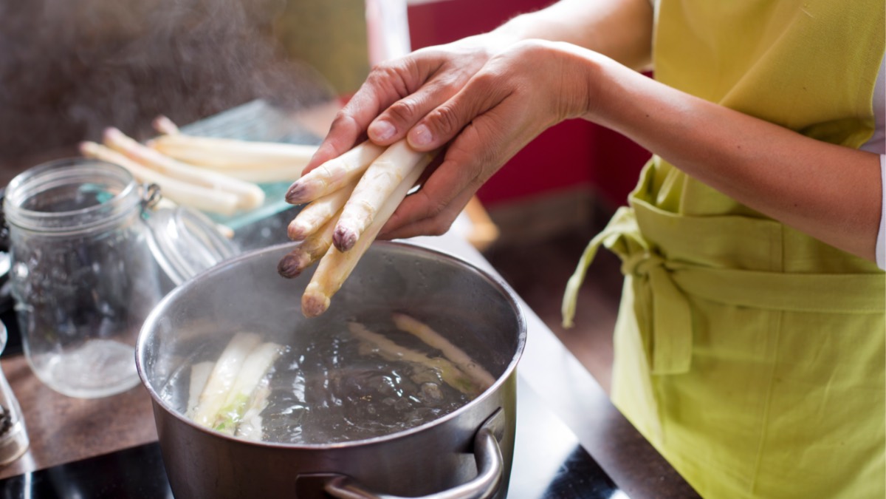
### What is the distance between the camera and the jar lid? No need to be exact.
Approx. 37 in.

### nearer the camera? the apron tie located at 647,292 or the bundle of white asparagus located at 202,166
The apron tie.

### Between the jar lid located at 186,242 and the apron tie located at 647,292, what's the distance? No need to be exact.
Approx. 15 in.

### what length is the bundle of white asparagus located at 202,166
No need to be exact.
Approx. 9 in.

